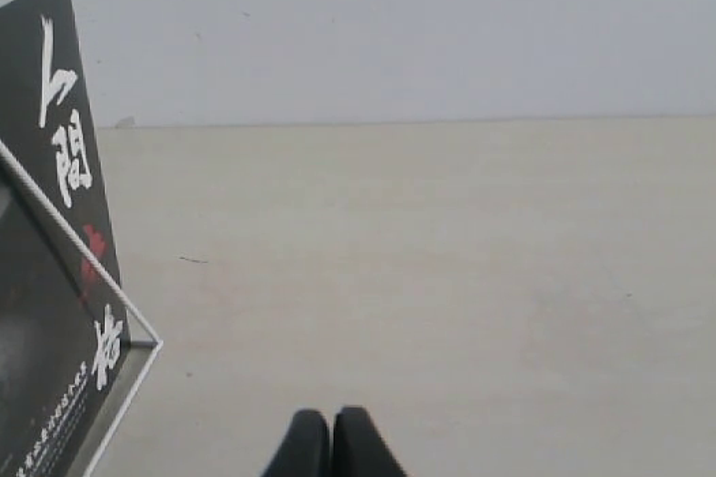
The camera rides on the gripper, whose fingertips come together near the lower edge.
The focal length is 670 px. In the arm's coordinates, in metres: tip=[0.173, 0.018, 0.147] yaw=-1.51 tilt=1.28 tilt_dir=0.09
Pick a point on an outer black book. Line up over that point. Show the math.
Outer black book: pixel (25, 320)
Where the gripper would land: below the image
Gap right in the image ≈ -0.131 m
Gap up in the image ≈ 0.134 m
Image right, in the arm's axes = (cos(yaw), sin(yaw)) = (cos(-1.51), sin(-1.51)) = (0.061, -0.998)
Image up, in the arm's axes = (-sin(yaw), cos(yaw)) = (0.998, 0.061)
Move = gap right * image right + gap up * image up = -0.131 * (0.061, -0.998) + 0.134 * (0.998, 0.061) = (0.126, 0.139) m
Goal = tip + move = (0.173, 0.018) + (0.126, 0.139) = (0.299, 0.157) m
Distance to move = sqrt(0.126^2 + 0.139^2) = 0.188 m
Lined up to begin with (within 0.02 m)? 0.188 >= 0.02, so no
